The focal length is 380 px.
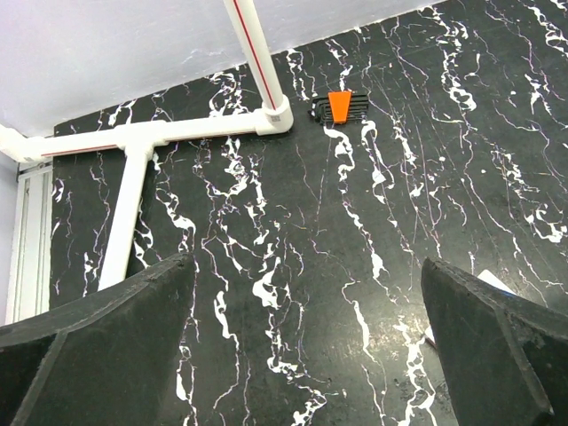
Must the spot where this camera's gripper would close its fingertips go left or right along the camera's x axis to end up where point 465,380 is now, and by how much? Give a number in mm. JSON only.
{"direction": "right", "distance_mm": 42}

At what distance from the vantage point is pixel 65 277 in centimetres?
48.5

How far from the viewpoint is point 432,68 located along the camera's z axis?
509 millimetres

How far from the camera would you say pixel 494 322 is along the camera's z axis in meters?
0.086

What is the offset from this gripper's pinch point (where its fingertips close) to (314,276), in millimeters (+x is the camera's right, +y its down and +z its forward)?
(26, 51, 272)

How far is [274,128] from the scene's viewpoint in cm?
49.2

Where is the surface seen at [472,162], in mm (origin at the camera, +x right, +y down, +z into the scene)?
(224, -60, 439)

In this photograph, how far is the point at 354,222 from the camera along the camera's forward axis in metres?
0.438

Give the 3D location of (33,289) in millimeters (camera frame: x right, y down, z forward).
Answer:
(-317, 98, 507)

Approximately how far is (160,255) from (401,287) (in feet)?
0.931

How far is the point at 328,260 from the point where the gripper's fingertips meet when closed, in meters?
0.281

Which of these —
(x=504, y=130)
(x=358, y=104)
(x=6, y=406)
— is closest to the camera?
(x=6, y=406)

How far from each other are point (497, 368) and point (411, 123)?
43.6 cm

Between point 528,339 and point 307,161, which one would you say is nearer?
point 528,339

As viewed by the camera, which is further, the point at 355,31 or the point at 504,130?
the point at 355,31

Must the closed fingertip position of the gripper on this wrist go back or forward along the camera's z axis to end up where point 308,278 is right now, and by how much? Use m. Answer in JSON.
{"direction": "forward", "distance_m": 0.272}

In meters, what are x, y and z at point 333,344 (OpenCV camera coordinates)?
(0.051, 0.134, 0.386)

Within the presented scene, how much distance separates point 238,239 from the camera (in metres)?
0.459

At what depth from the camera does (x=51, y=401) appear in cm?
7.3

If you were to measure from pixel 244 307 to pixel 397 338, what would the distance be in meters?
0.165

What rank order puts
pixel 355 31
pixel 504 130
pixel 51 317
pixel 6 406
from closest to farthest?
pixel 6 406 → pixel 51 317 → pixel 504 130 → pixel 355 31

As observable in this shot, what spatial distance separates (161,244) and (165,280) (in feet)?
1.212

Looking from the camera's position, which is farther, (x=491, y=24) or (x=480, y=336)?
(x=491, y=24)

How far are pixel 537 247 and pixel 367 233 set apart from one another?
0.178m

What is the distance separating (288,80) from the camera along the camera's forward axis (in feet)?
1.805

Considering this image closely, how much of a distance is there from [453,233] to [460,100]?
18.7cm

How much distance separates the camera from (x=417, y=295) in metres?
0.389
